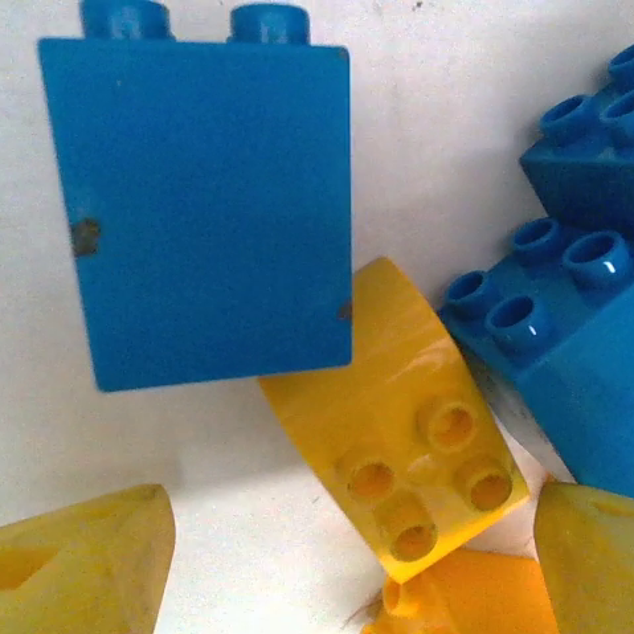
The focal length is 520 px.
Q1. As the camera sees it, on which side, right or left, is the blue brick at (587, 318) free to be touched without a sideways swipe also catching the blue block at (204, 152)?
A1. Right

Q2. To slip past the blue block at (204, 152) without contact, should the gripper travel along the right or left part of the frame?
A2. Right

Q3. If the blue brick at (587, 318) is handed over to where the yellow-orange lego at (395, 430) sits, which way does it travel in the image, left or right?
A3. Left

